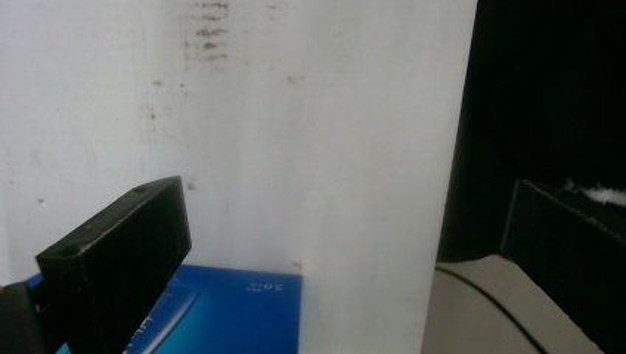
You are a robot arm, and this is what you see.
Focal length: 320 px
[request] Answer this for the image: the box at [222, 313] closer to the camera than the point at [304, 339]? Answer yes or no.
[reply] Yes.
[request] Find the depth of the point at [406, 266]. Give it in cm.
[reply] 33.8 cm.
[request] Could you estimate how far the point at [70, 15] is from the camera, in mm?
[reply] 287 mm.
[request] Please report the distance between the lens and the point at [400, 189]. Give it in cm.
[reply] 32.1 cm.
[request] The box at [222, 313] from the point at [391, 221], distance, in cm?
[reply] 18.1 cm.
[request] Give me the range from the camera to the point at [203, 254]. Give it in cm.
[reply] 33.4 cm.
